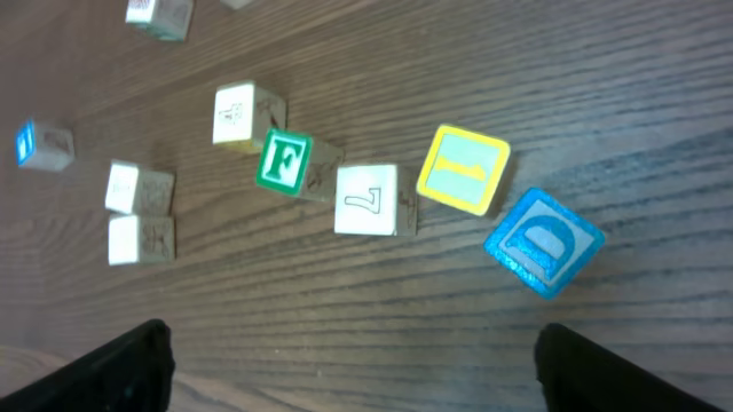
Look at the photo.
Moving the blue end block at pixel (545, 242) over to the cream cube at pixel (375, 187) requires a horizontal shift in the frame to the left.
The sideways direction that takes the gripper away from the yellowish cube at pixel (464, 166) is left.
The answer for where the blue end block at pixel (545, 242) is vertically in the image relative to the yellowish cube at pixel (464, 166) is down.
